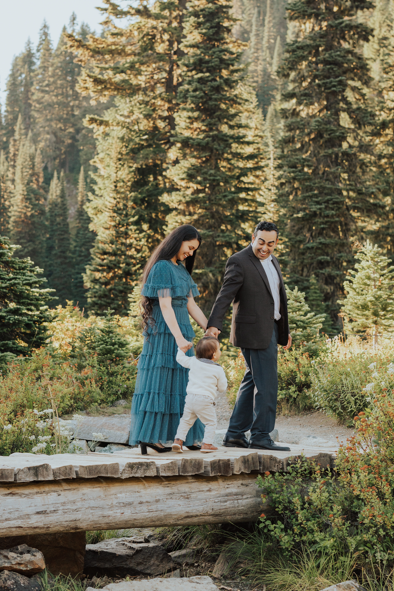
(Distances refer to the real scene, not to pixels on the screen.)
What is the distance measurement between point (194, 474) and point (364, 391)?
8.24ft

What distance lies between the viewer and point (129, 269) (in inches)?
1097

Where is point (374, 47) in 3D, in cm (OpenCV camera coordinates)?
(1030, -1435, 4278)

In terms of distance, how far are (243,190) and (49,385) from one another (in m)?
11.7

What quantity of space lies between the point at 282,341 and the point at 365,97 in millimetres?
17678

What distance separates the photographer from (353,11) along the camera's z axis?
22756mm

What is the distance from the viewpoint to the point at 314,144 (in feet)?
72.9

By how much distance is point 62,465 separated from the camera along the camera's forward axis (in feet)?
18.3

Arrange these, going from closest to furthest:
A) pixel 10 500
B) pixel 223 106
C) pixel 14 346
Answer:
pixel 10 500
pixel 14 346
pixel 223 106

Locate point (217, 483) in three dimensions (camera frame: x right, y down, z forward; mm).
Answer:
(170, 1526, 6068)

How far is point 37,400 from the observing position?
10554 millimetres

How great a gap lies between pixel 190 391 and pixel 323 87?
17.7m

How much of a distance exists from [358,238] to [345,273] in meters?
1.80

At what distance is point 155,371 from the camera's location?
621cm

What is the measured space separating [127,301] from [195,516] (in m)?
22.9

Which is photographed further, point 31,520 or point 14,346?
point 14,346

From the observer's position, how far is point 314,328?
47.7ft

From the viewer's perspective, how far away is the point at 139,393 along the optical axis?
627 cm

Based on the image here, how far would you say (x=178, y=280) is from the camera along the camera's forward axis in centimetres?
607

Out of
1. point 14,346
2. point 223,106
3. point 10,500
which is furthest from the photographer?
point 223,106

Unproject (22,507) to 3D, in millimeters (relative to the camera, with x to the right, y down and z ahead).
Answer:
(-1289, 1564, 5525)

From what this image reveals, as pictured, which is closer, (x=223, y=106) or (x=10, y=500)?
(x=10, y=500)

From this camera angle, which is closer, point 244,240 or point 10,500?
point 10,500
